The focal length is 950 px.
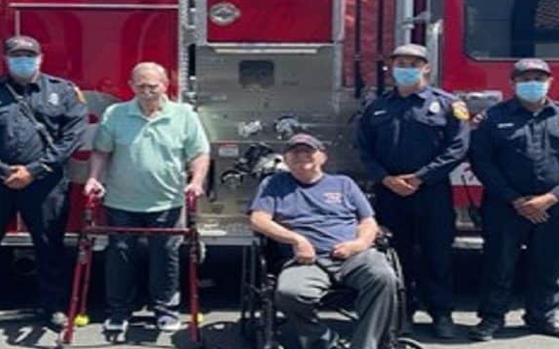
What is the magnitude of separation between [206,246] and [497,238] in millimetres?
2130

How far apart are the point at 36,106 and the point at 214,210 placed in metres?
1.40

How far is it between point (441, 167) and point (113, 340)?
2183 mm

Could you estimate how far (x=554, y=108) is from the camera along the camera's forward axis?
5.79 m

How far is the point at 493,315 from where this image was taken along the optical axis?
19.2 ft

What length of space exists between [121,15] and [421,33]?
196 centimetres

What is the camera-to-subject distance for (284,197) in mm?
5351

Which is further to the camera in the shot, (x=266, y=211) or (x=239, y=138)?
(x=239, y=138)

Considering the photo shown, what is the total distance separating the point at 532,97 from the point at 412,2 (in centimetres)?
110

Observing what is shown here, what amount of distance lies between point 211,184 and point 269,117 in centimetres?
59

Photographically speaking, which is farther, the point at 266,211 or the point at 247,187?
the point at 247,187

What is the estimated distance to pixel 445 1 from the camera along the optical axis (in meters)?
6.09

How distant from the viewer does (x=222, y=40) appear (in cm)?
614

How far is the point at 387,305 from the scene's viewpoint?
493cm

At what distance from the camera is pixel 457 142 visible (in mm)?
5675

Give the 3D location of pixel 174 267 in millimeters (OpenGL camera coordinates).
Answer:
(-638, -561, -5771)

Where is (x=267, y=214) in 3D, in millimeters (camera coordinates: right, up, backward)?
(-68, -222, -5284)

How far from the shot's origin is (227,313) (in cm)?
633

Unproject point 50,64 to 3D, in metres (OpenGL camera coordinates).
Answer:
(-1.48, 0.71, -6.07)

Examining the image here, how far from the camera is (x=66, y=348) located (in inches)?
216
